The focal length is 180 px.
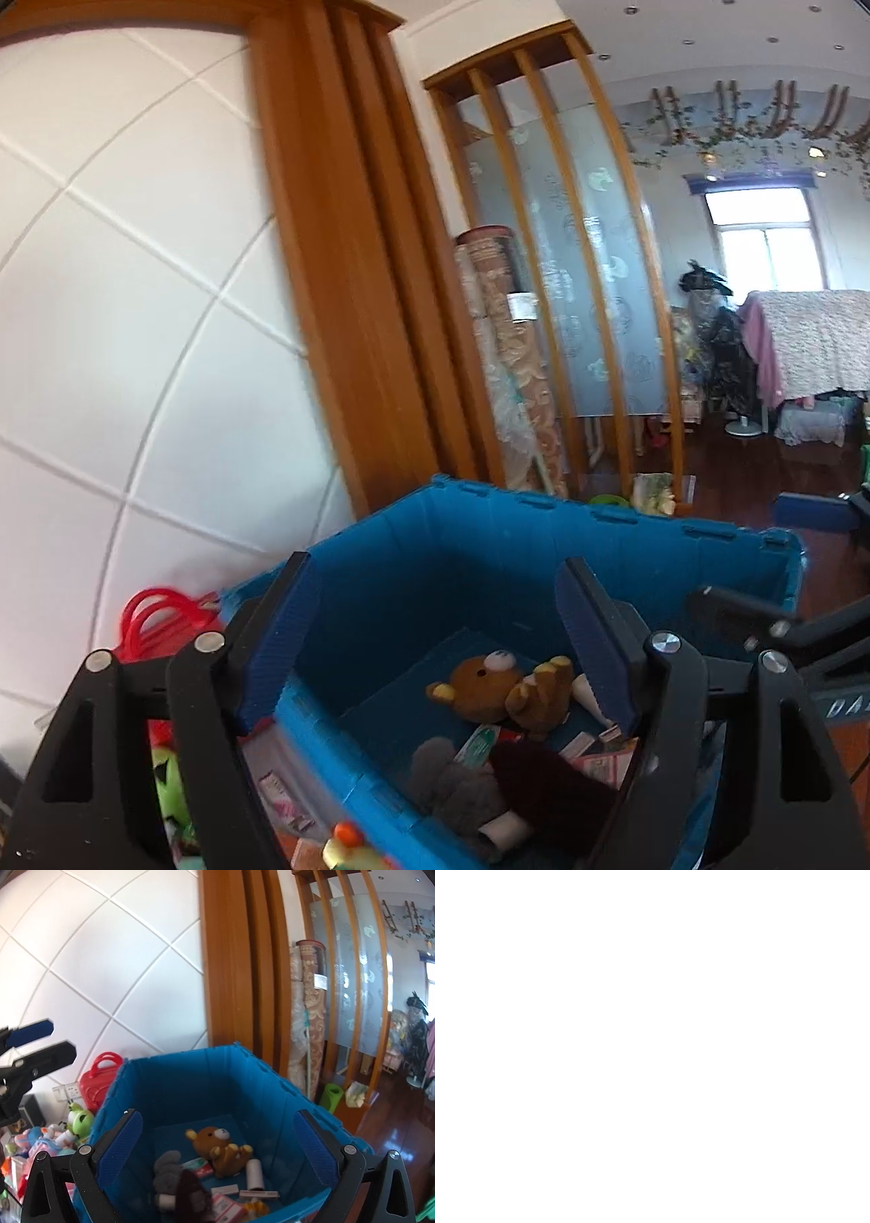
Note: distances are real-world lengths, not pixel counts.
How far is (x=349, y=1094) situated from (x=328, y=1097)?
159 mm

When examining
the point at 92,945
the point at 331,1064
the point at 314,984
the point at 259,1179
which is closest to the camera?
the point at 259,1179

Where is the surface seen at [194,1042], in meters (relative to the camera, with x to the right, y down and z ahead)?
(-0.106, -0.016, 0.848)

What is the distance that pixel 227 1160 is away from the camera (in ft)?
1.333

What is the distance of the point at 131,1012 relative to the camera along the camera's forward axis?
0.716m

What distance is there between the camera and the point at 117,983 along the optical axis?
665mm

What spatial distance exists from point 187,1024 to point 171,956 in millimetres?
321

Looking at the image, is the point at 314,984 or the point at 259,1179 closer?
the point at 259,1179

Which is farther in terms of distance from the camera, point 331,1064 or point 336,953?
point 331,1064

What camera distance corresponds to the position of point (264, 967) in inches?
28.10

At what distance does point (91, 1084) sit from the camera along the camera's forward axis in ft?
1.899

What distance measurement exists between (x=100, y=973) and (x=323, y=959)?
3.991 ft

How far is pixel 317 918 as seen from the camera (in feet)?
3.120

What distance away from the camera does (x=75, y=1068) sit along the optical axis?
66.6 cm

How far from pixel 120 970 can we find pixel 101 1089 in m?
0.489

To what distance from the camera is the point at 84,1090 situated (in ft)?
1.863

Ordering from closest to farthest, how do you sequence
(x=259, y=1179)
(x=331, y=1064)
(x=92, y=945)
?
1. (x=259, y=1179)
2. (x=92, y=945)
3. (x=331, y=1064)

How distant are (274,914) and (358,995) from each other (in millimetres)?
752

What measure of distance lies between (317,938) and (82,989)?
4.815 ft

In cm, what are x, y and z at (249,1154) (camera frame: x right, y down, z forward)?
(8.8, 29.5, 43.6)

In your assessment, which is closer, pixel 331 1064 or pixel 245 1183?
pixel 245 1183

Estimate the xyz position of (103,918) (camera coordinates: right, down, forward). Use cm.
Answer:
(-50.2, -58.0, 55.0)

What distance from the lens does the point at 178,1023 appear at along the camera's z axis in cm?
80.2
